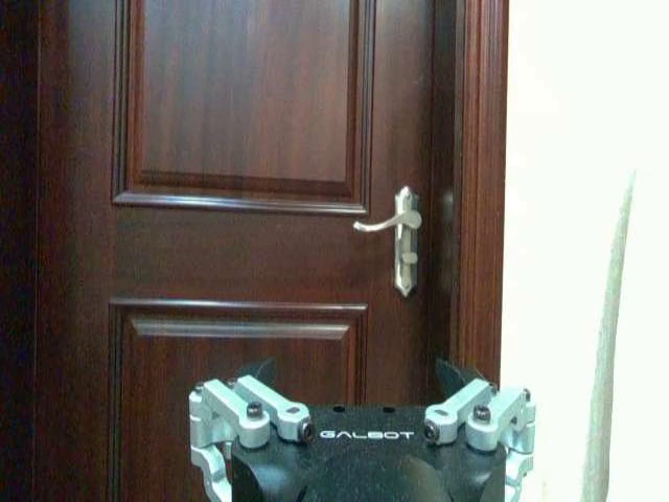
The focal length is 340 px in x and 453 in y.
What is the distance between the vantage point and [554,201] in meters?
0.545

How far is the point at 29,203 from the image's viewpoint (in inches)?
21.15

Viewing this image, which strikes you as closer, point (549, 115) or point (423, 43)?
point (549, 115)

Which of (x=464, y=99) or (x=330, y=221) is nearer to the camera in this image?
(x=464, y=99)

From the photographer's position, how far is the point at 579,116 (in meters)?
0.551

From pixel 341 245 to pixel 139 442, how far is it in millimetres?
430

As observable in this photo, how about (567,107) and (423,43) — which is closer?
(567,107)

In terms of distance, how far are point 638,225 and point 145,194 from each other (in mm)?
819

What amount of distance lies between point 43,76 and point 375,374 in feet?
2.198

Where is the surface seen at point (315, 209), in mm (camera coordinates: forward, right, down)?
(604, -46, -56)

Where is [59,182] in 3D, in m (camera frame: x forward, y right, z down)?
(0.558, -0.466, -0.085)

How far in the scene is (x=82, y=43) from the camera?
56.1 centimetres

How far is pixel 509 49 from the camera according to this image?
541mm

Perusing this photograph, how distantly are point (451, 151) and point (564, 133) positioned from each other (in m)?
0.183

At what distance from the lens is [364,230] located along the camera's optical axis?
0.563m

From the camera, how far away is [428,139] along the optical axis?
0.618m

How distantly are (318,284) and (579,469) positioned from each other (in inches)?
18.90

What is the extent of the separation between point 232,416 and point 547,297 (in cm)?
54.8

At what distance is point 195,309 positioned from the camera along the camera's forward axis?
0.584m

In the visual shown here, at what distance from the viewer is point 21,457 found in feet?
1.760

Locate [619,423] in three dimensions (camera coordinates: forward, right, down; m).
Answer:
(0.552, 0.451, 0.210)
